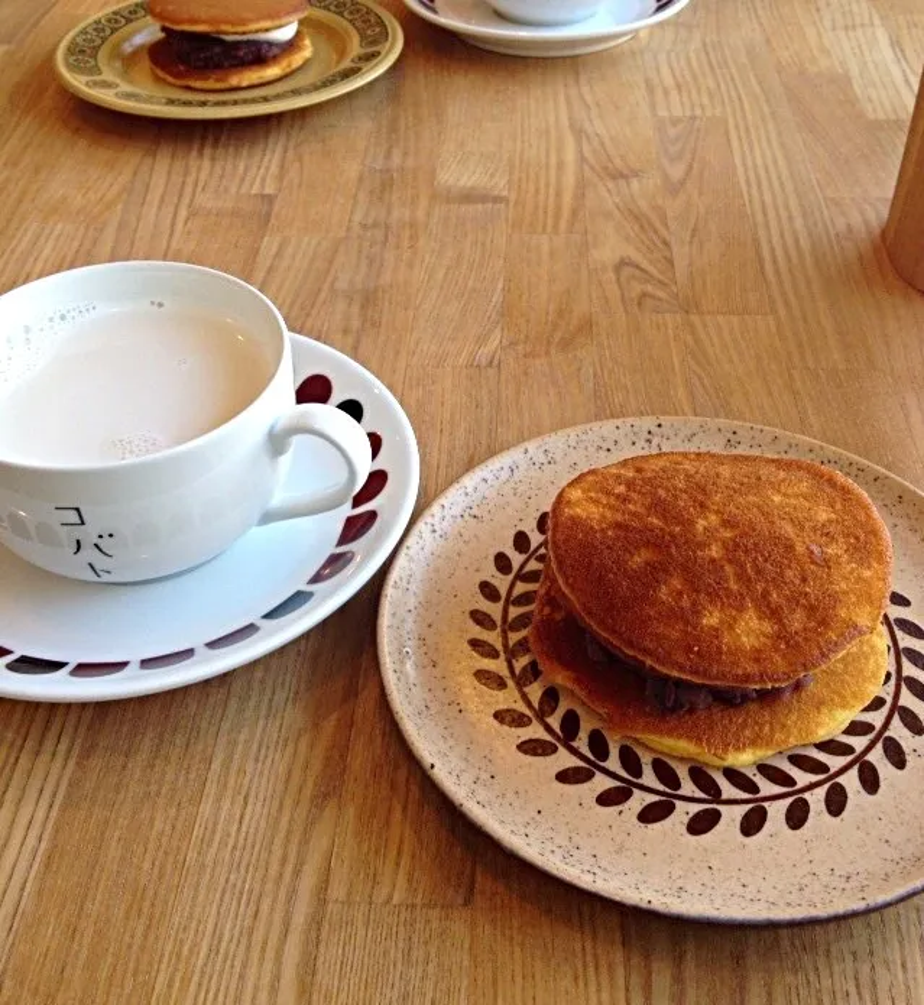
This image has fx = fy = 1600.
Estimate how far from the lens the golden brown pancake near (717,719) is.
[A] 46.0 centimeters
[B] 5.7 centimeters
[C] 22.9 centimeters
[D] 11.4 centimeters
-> [A]
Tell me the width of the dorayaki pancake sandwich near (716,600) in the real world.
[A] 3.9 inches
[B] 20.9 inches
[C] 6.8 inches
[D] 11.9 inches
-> [A]
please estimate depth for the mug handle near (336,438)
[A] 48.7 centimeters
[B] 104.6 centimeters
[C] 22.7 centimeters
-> [A]
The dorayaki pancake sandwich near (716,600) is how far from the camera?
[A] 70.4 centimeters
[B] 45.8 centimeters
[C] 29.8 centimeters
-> [B]
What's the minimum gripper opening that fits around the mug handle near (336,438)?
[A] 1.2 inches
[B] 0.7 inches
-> [A]
